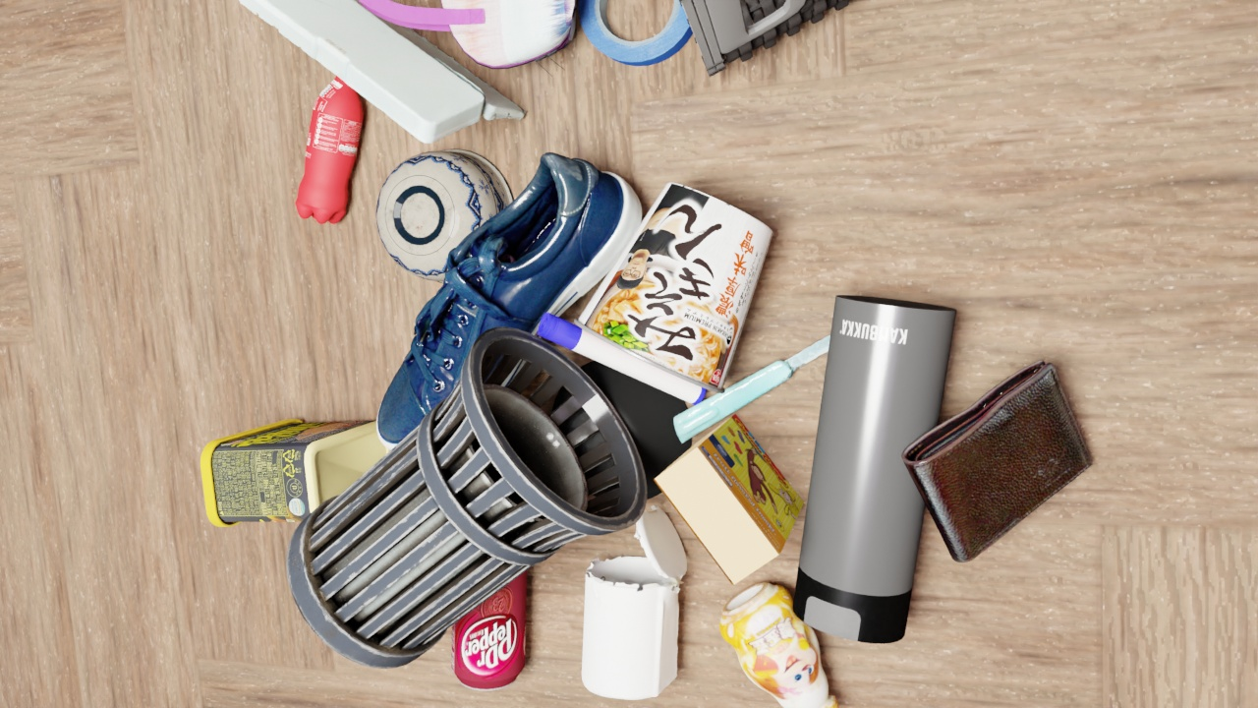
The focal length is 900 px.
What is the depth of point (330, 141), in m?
0.76
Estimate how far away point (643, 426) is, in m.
0.70
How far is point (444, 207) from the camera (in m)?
0.72
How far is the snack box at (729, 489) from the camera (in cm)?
66.1
